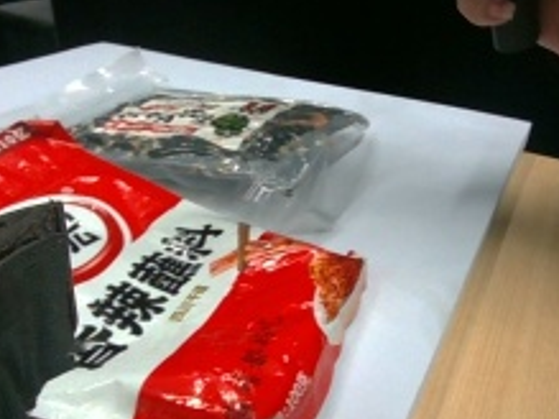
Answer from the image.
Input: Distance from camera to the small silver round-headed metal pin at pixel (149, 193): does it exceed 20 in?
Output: There isn't a small silver round-headed metal pin in this view.
Input: distance camera the spot at (506, 190)
Output: 16.5 in.
Input: How far back from the lens is the red packet at pixel (169, 323)?
Output: 8.8 in.
